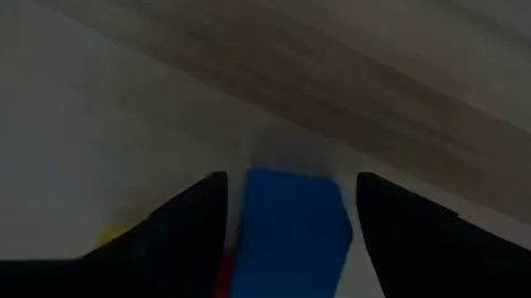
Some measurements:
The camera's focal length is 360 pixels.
> What is the Euclidean distance from the gripper fingertips to the blue block?
A. 2 cm B. 4 cm
A
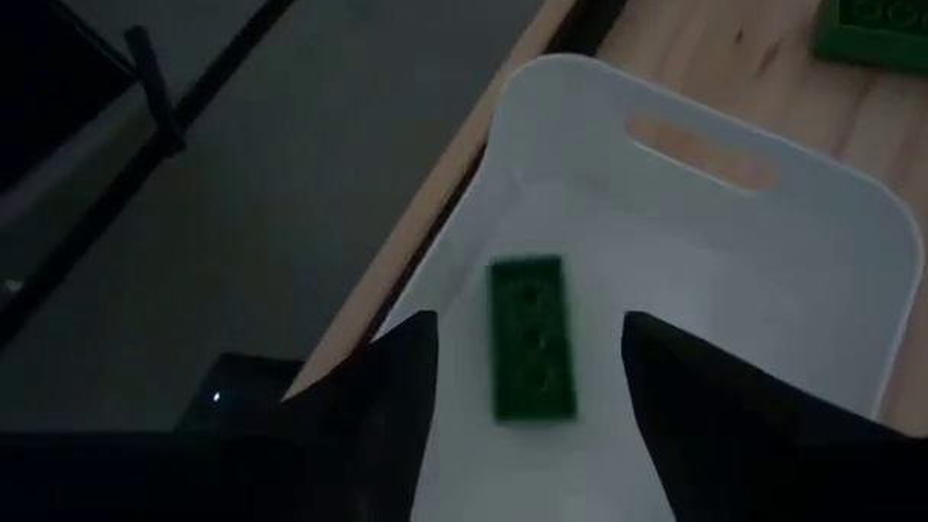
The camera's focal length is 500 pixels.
> What is the Euclidean distance from the gripper fingertips to the green brick?
A. 5 cm B. 8 cm
B
